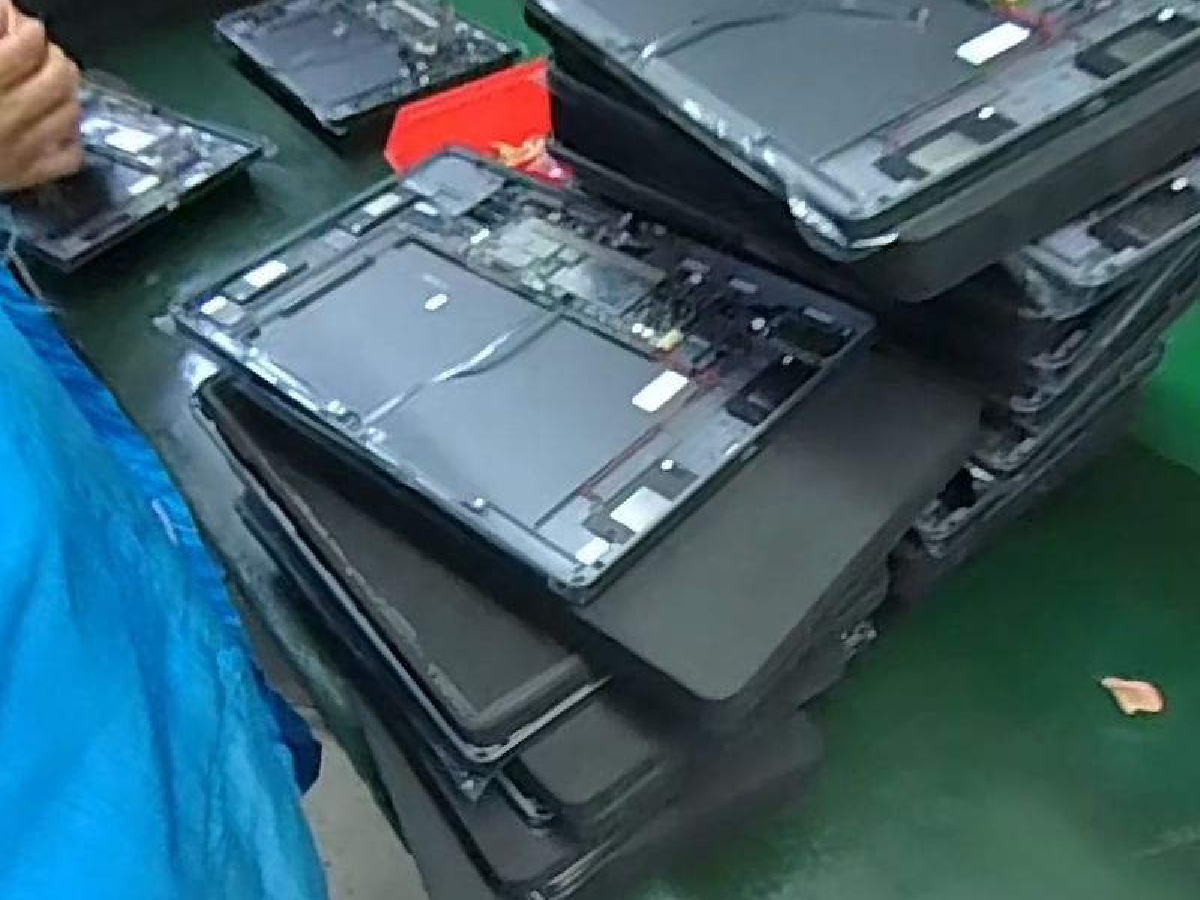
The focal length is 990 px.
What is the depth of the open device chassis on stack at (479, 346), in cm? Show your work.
Edge pixels: (174, 311), (867, 333)
Physical span ≈ 28.2 cm
Span in pixels = sqrt((867 - 174)^2 + (333 - 311)^2) = 693 px
Depth = focal length * physical span / span in pixels = 990 * 28.2 / 693 = 40.3 cm
